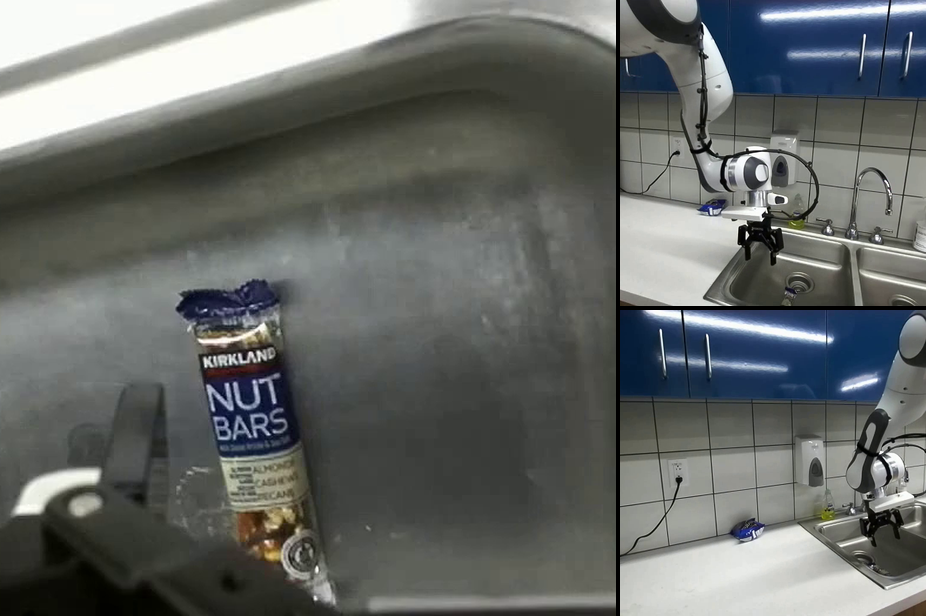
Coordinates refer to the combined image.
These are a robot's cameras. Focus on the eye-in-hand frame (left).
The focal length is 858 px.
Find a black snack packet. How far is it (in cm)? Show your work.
Pixel: (251, 421)
Endpoints: (214, 446), (301, 432)
Span in pixels = √((301 - 214)² + (446 - 432)²) = 88 px
Actual span ≈ 3.6 cm
Depth = focal length × actual span / span in pixels = 858 × 3.6 / 88 = 35.1 cm
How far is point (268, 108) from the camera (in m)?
0.25
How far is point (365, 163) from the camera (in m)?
0.34
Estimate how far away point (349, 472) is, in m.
0.36
